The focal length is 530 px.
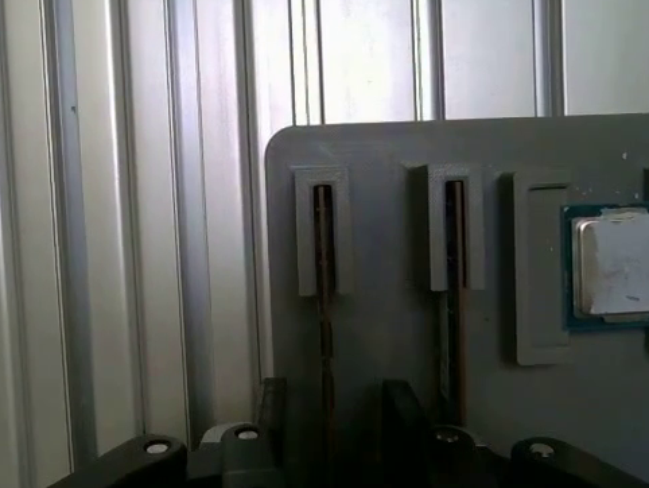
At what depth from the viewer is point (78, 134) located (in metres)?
0.167

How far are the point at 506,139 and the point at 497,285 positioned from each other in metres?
0.045

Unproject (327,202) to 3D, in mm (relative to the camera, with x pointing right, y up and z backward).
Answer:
(1, 11, -148)

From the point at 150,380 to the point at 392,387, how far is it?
0.261 feet

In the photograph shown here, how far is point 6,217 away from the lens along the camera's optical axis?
0.549 feet

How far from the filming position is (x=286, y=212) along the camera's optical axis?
0.164m

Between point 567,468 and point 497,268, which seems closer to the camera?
point 567,468

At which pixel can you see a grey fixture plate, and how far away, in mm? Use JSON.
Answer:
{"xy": [405, 347], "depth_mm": 169}

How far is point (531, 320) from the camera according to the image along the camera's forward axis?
0.162 metres

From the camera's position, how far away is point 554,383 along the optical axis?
0.568 feet

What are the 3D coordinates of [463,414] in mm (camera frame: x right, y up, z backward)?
(41, -50, -160)

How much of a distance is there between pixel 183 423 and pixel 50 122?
10.8 cm

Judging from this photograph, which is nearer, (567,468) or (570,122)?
(567,468)

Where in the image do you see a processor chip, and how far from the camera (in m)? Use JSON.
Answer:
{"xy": [626, 263], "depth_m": 0.159}

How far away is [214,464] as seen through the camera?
10.5 cm

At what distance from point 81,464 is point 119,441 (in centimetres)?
1.5

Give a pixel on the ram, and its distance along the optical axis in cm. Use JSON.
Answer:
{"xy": [325, 285], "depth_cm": 15.4}

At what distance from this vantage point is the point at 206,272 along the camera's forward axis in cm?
17.3

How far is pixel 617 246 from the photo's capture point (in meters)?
0.158
